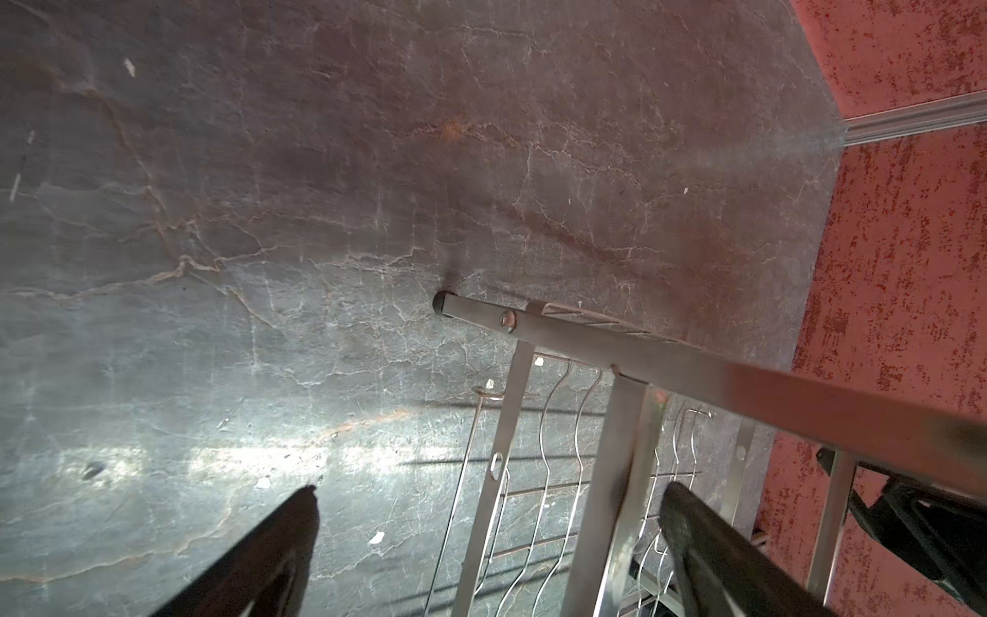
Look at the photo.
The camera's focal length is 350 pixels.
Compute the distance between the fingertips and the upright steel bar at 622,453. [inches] Approx. 1.6 in
